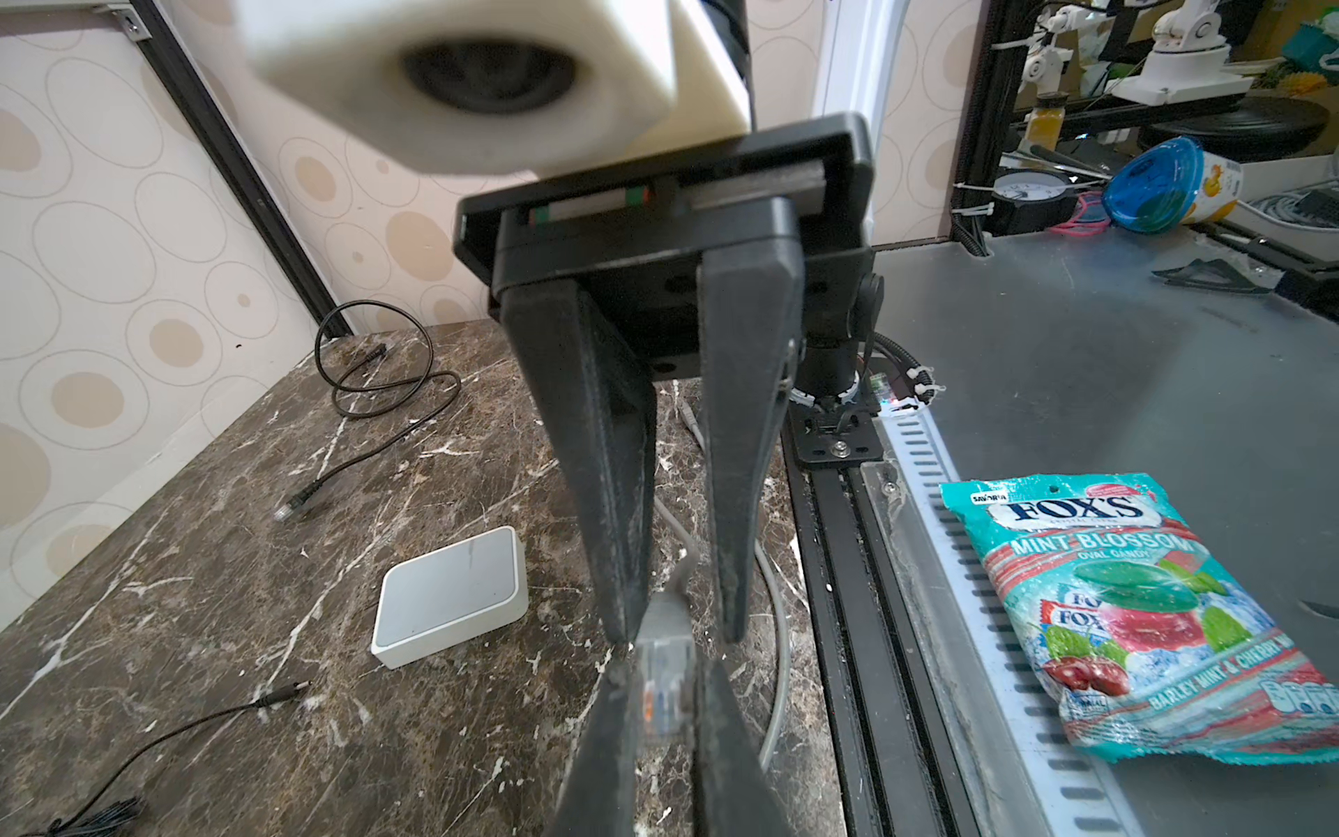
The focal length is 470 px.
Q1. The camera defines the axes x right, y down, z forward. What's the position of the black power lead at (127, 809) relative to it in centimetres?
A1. [-32.7, 22.4, 28.6]

